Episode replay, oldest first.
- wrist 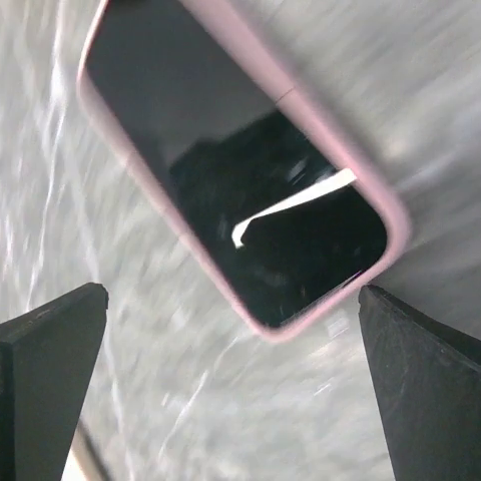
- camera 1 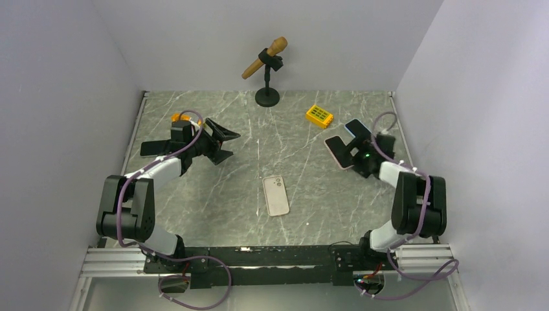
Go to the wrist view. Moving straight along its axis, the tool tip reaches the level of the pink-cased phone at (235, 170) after 4.1 cm.
